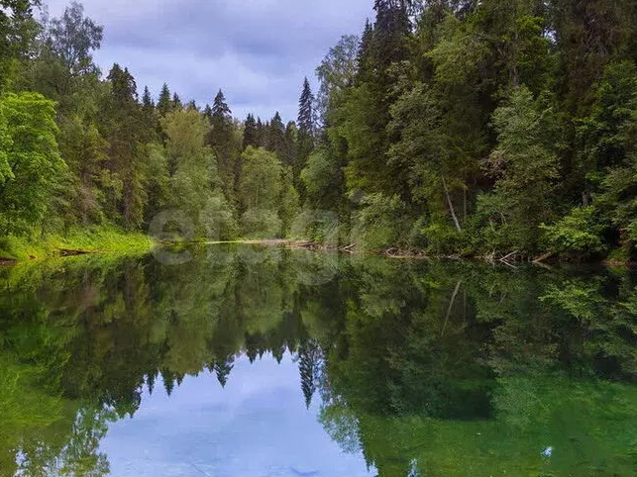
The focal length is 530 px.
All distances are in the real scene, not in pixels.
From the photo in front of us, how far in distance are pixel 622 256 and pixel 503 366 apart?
19.4 meters

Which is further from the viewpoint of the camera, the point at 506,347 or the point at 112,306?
the point at 112,306

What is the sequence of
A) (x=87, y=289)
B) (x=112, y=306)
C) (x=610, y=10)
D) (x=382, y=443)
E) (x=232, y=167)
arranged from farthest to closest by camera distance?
(x=232, y=167)
(x=610, y=10)
(x=87, y=289)
(x=112, y=306)
(x=382, y=443)

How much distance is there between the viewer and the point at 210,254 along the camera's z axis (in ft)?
141

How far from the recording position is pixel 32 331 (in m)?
11.2

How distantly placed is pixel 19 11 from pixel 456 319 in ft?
56.3

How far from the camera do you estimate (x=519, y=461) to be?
5473 mm

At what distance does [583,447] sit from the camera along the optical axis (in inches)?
230

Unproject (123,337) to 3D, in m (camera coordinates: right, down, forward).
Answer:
(-4.22, 2.15, 11.15)

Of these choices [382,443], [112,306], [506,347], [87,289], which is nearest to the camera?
[382,443]

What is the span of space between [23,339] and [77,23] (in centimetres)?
3617

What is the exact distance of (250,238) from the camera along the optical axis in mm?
73198

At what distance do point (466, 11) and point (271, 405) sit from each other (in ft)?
107

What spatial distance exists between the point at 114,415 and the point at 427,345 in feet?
20.2

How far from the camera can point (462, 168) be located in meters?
31.3

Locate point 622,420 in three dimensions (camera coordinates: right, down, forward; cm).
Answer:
(353, 214, 673)

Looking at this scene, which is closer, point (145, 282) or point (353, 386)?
point (353, 386)

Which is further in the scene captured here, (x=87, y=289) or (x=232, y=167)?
(x=232, y=167)

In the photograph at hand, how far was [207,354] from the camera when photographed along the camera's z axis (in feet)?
32.8

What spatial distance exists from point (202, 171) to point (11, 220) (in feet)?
116

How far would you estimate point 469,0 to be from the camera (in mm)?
34455

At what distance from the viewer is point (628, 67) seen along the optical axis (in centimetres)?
2468

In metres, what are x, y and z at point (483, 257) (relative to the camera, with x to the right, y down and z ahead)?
(8.93, 1.06, 30.52)
